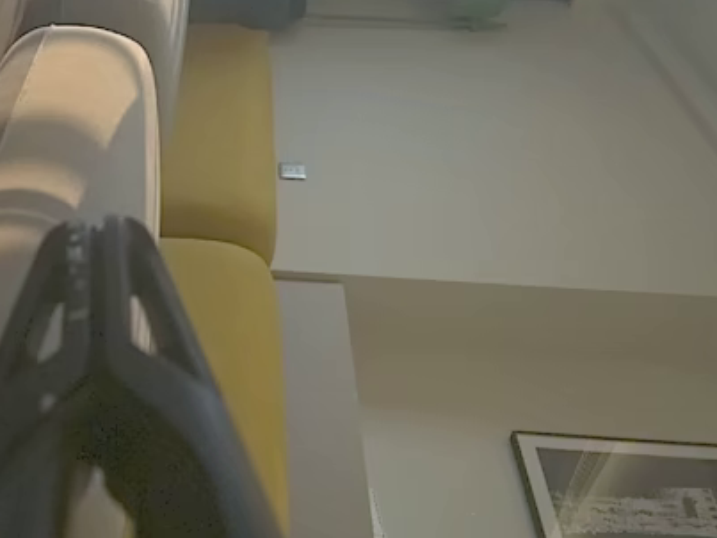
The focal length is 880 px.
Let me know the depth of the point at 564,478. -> Around 111.9 in.
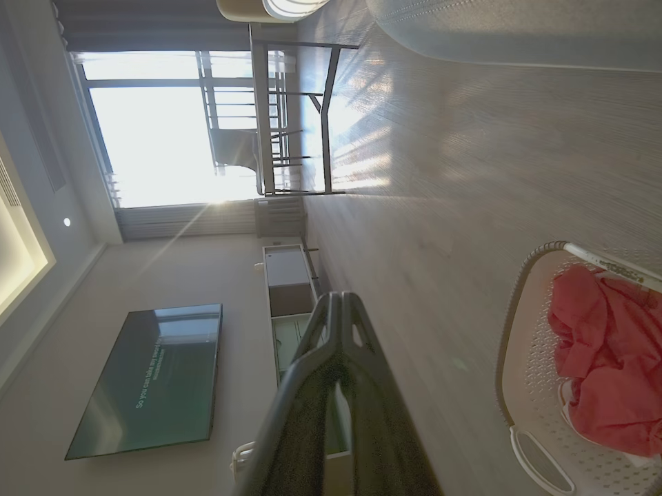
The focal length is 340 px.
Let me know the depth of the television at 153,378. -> Around 97.0 in.
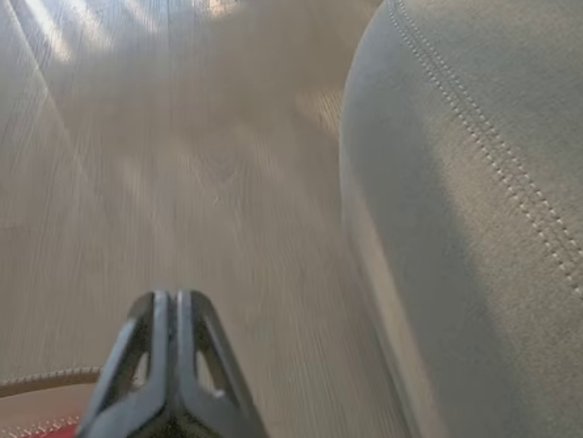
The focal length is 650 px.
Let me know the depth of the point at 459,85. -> Around 15.1 in.
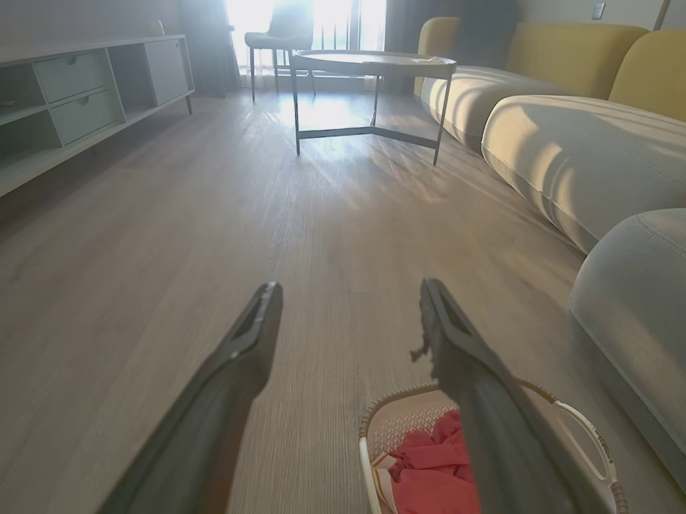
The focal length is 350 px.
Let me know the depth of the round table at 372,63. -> Around 61.0 in.
